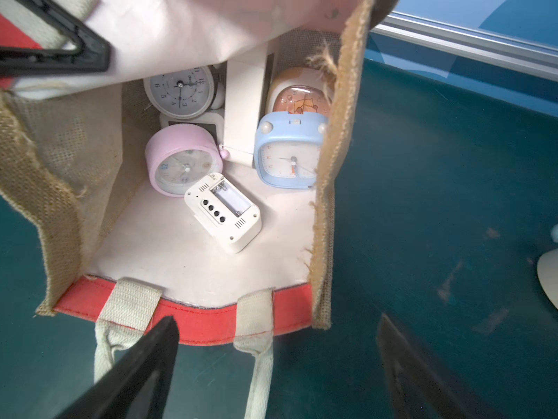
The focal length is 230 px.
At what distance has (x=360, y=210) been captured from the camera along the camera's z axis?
0.315 m

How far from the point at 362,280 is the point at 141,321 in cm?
22.3

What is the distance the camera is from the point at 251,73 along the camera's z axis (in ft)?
0.791

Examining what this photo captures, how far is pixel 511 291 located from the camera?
26.9 cm

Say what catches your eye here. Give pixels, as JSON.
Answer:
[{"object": "bag", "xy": [334, 144]}]

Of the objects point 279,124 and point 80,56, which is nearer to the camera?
point 80,56

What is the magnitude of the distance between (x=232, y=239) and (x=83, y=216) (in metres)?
0.126

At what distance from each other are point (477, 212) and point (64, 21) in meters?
0.440

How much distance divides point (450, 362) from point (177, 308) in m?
0.264

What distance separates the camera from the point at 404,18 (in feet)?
1.348

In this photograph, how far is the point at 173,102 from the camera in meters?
0.265

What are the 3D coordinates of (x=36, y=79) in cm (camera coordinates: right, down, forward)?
(-13.1, -6.5, 11.9)

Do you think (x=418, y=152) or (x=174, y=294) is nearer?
(x=174, y=294)

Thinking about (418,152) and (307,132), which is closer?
(307,132)

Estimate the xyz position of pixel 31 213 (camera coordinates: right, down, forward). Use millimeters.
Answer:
(-153, 2, 138)

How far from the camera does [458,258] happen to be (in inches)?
11.25

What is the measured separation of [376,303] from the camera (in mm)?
254

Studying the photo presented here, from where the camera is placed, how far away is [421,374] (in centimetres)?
7.2
